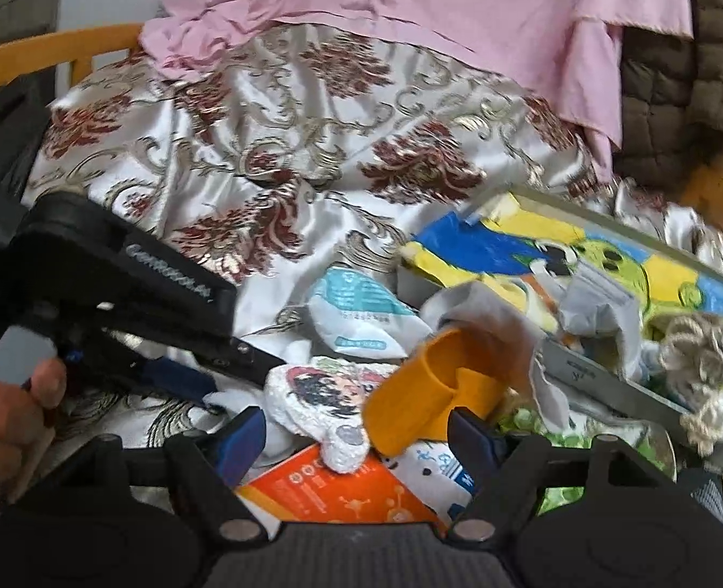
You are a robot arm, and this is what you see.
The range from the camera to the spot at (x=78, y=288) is 111 millimetres.
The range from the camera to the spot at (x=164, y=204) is 293 millimetres.
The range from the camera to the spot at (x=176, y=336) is 142 millimetres.
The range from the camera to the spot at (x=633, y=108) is 571 millimetres.
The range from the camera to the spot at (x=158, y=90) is 469 millimetres.
